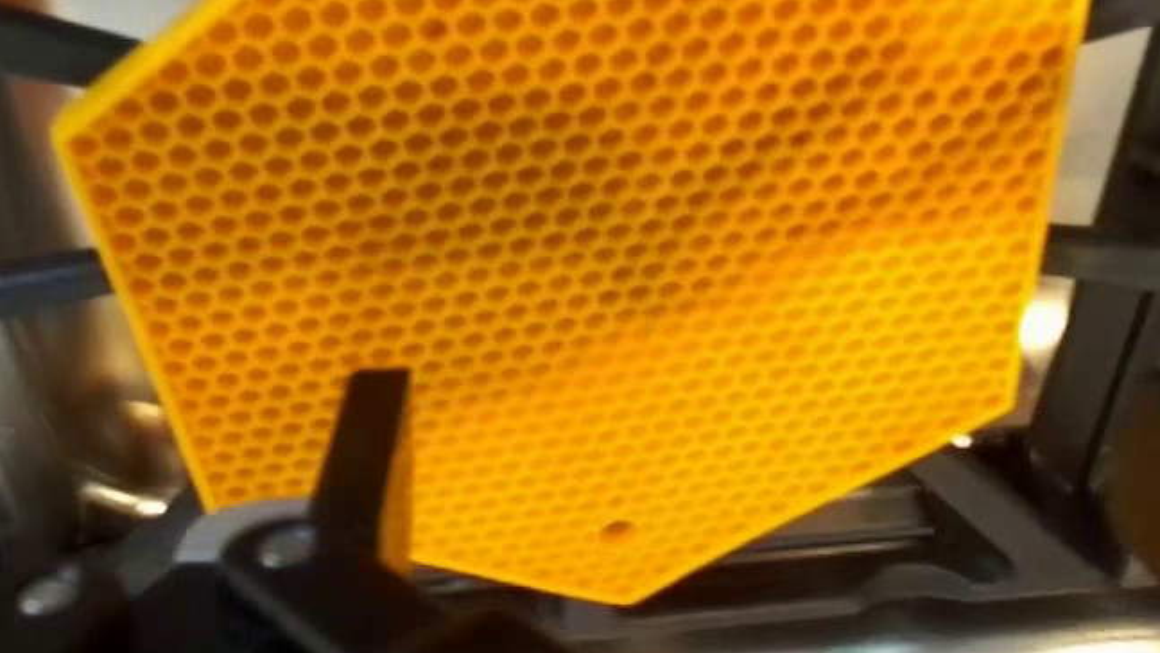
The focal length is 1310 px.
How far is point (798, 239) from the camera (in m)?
0.233
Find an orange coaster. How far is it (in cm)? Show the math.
Location: (585, 142)
Edges: (128, 60), (1027, 294)
Span in pixels = sqrt((1027 - 128)^2 + (294 - 60)^2) = 929 px
True span: about 16.5 cm
Distance = focal length * true span / span in pixels = 1310 * 16.5 / 929 = 23.3 cm
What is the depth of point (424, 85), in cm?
20.4
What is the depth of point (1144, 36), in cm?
26.1
